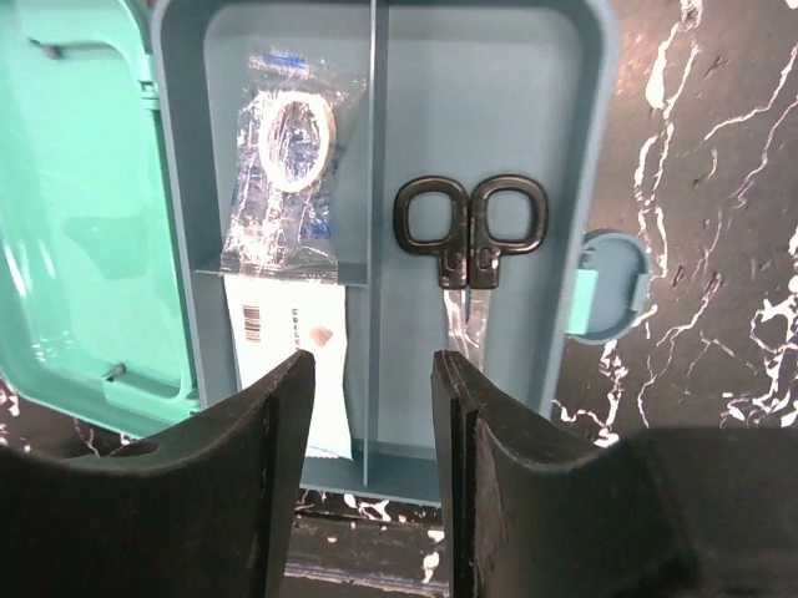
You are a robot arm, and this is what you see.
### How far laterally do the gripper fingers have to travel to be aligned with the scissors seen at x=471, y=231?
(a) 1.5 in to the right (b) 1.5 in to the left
a

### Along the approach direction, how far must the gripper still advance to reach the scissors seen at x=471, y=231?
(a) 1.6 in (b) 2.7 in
b

